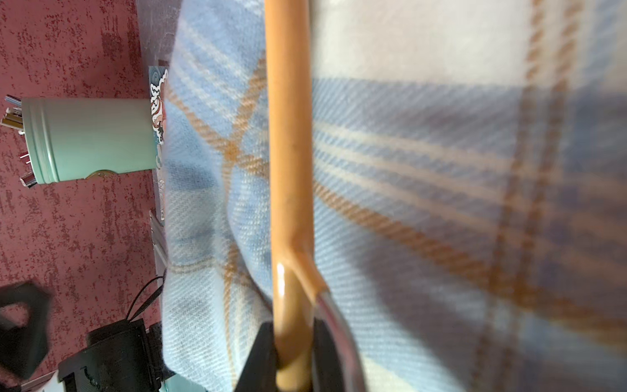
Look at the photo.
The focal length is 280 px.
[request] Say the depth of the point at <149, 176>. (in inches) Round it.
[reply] 22 in
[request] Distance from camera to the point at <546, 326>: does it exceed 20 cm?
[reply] no
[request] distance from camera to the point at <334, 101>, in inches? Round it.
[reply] 4 in
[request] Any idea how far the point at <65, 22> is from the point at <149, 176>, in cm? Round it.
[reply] 28 cm
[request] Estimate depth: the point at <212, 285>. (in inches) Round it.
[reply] 6 in
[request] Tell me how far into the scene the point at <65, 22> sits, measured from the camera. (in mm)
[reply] 406 mm
